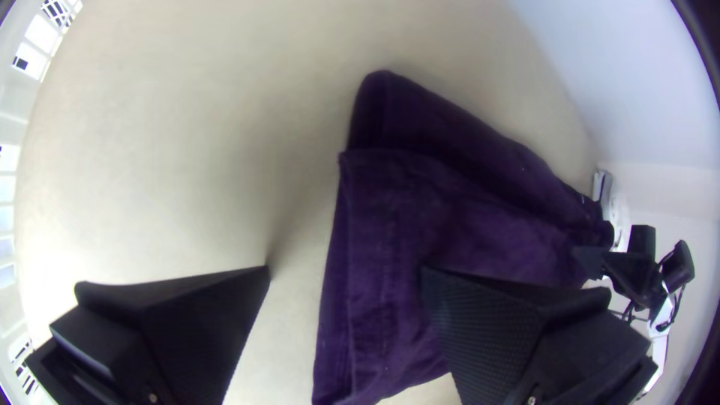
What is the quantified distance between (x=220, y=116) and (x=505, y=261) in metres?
0.186

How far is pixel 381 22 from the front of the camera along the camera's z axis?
0.120m

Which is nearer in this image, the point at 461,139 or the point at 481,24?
the point at 461,139

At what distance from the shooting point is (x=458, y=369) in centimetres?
7.1

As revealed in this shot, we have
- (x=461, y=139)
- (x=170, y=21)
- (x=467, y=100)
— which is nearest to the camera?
(x=170, y=21)

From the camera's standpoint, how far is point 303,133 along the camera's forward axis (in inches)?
4.28

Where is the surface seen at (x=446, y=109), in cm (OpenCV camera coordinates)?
(5.7, -5.3, 12.6)

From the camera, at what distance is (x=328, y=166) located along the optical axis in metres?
0.115

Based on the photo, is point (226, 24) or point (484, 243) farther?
point (484, 243)

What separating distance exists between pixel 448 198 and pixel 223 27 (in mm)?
133

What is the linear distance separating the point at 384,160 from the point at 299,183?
3.7 centimetres

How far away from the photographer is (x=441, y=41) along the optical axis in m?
0.141

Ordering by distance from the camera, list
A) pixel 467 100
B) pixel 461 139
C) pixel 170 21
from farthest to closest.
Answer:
pixel 467 100, pixel 461 139, pixel 170 21

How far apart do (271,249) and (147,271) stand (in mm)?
58

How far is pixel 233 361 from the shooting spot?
0.075 meters

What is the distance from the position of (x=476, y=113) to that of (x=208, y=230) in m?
0.182

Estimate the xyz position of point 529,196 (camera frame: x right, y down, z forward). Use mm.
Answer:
(151, -9, 168)

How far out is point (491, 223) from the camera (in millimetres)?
135

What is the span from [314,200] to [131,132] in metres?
0.087

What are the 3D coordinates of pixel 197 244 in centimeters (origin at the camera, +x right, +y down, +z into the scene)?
(-5.9, 1.5, 9.4)

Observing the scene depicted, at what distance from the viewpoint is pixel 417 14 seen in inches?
5.14

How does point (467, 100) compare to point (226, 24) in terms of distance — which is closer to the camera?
point (226, 24)

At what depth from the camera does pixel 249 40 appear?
93mm
